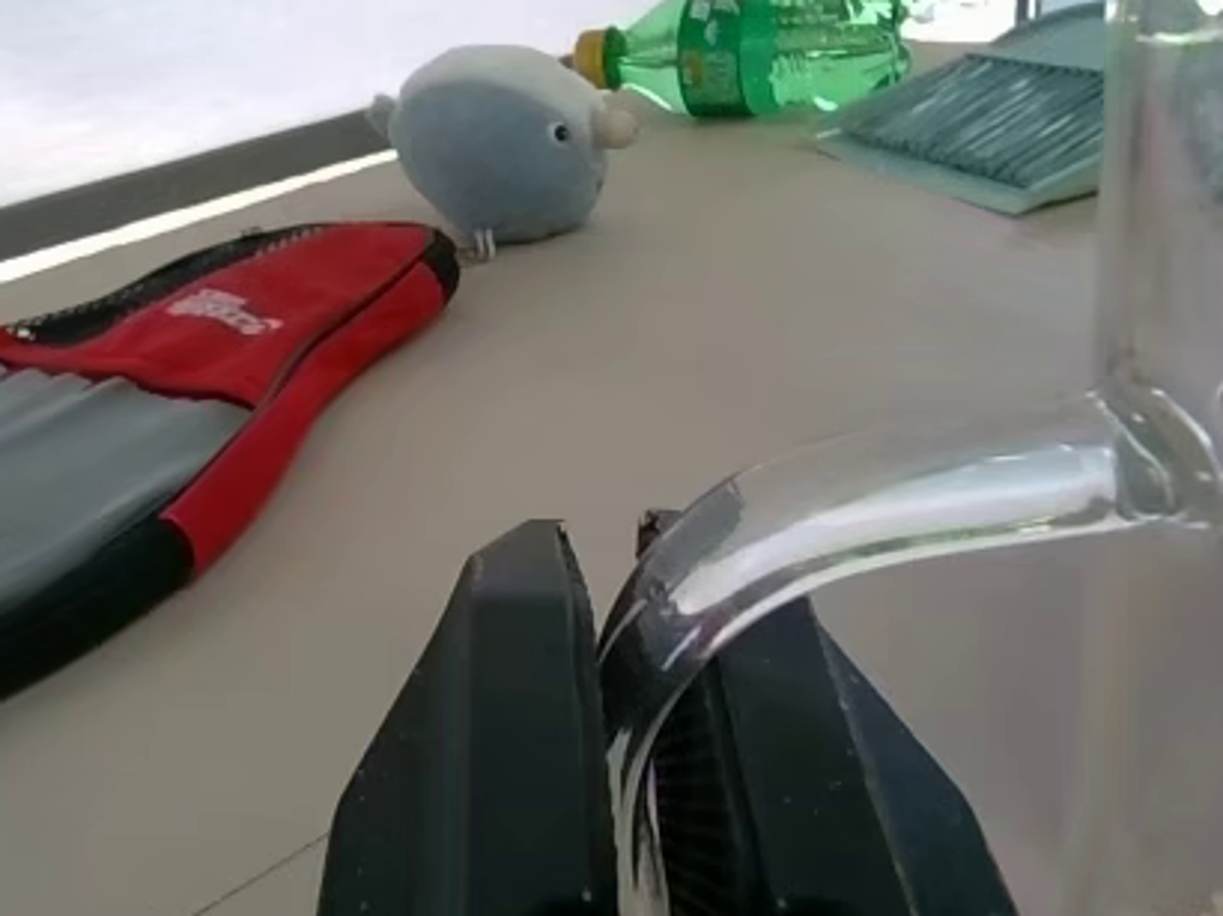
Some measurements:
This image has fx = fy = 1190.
Input: What does the grey toy measure across? No need to be exact. Reply in plain English.
Output: For the grey toy, the width is 3in.
Input: Please report the distance between the lens and the grey toy. No need to be exact. Reply in plain English.
Output: Measured from the camera, the grey toy is 16in away.
